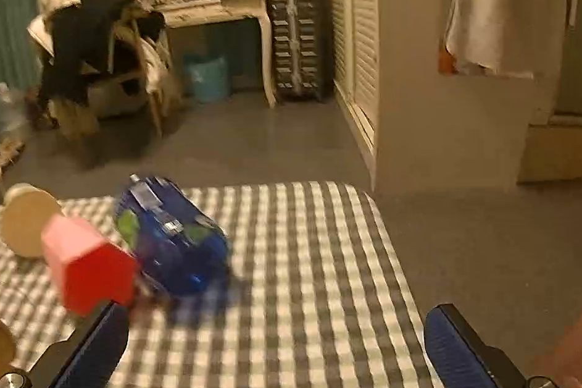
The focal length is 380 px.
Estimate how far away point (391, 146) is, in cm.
122.4
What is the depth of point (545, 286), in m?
0.858
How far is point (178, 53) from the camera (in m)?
2.471
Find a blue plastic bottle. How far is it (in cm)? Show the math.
Pixel: (179, 249)
Opposite edges: (140, 264), (195, 206)
Apparent span = √((195 − 140)² + (264 − 206)²) = 80 px
Physical span ≈ 5.9 cm
Depth = focal length × physical span / apparent span = 380 × 5.9 / 80 = 28.0 cm
